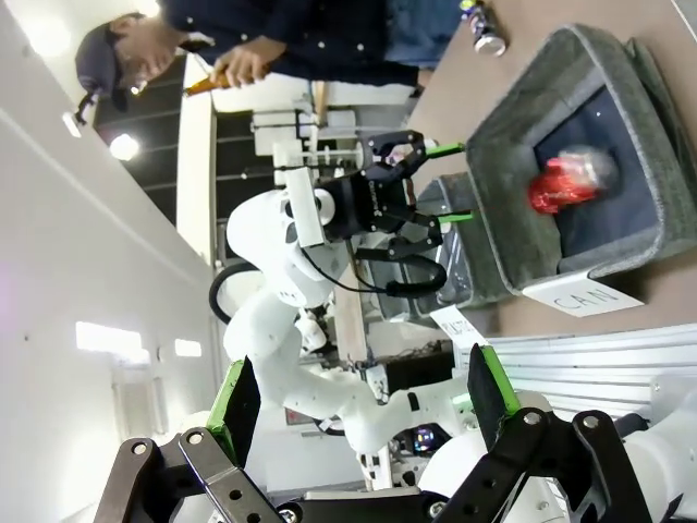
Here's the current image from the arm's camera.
Comparing how far pixel (108, 203) and pixel (10, 193) are from the camera, the nearer is pixel (10, 193).
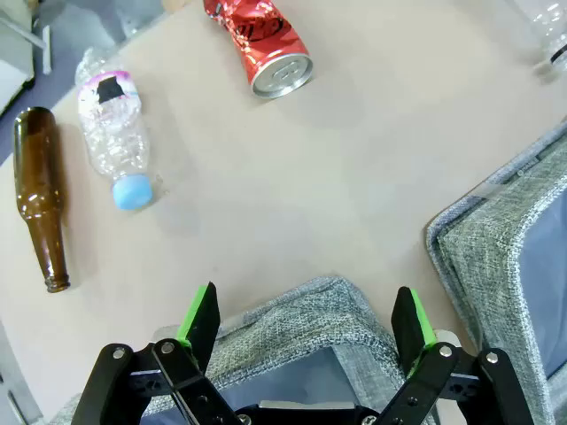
Comparing how far pixel (25, 74) and pixel (88, 230) are from the camera, the nearer is pixel (88, 230).
